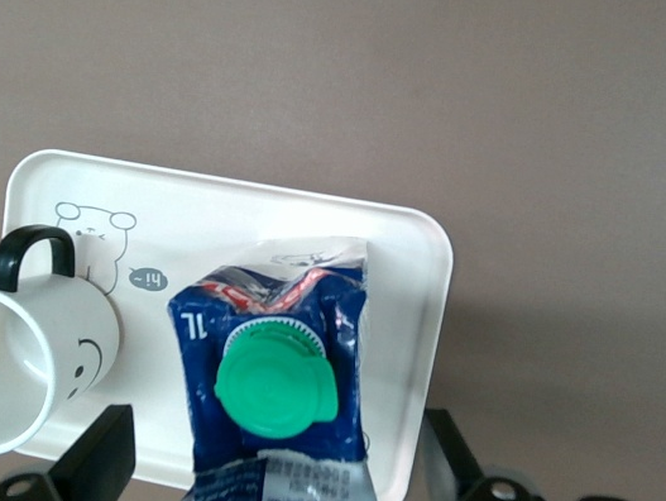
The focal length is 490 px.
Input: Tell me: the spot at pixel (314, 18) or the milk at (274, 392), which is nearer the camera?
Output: The milk at (274, 392)
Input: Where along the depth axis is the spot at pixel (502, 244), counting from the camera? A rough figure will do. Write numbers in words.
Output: Thirteen inches
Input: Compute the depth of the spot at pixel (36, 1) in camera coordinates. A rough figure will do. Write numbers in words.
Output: Thirteen inches
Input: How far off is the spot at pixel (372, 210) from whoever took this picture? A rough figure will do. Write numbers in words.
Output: Thirteen inches
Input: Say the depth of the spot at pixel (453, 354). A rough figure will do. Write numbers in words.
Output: Thirteen inches
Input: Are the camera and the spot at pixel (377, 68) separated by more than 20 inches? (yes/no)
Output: No
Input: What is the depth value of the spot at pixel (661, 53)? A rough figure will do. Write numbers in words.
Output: Twelve inches
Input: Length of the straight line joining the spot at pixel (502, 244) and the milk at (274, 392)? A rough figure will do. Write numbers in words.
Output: Nine inches
